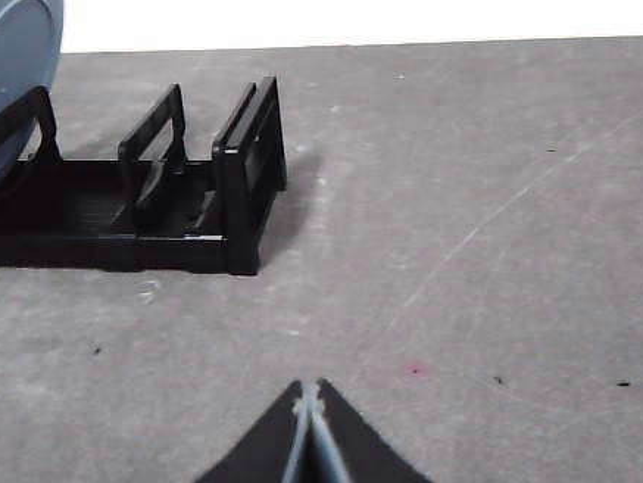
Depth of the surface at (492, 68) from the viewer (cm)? Approx. 65.9 centimetres
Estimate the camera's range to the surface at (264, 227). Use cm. Approx. 42.7 centimetres
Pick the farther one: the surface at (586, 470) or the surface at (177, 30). The surface at (177, 30)
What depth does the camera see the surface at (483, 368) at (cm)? Approx. 30.6 centimetres
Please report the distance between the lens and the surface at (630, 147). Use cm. Approx. 49.2 centimetres
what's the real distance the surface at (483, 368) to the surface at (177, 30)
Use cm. Approx. 61.8 centimetres
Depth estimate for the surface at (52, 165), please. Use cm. Approx. 47.6 centimetres
